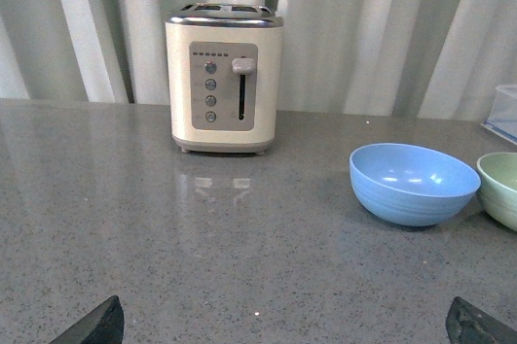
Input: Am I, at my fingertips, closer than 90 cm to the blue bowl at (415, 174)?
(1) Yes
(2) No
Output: 1
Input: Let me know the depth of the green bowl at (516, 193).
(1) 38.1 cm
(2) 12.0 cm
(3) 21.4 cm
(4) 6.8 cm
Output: 1
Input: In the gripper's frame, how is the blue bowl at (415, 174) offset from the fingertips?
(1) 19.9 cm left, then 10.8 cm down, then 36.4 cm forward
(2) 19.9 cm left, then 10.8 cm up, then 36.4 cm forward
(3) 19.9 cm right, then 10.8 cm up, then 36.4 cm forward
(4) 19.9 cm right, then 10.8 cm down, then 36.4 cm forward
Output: 4
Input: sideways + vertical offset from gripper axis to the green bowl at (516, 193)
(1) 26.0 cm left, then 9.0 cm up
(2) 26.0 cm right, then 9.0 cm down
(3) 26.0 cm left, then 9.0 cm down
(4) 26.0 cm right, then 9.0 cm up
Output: 2
